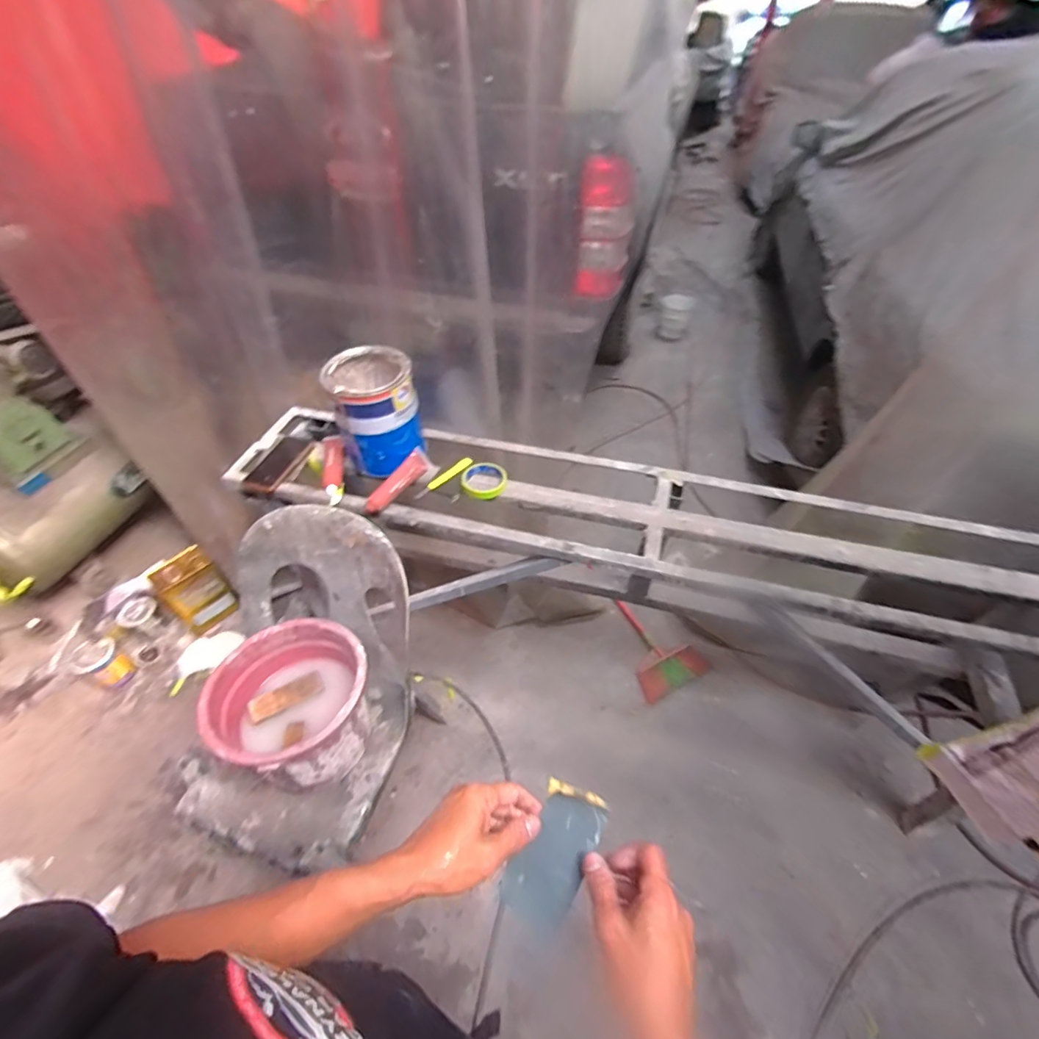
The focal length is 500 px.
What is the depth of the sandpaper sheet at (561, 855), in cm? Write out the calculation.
Endpoints: (589, 792), (524, 922)
Physical size ~ 13.7 cm
Size in pixels = sqrt((589 - 524)**2 + (922 - 792)**2) = 145 px
Distance = focal length * physical size / size in pixels = 500 * 13.7 / 145 = 47.2 cm
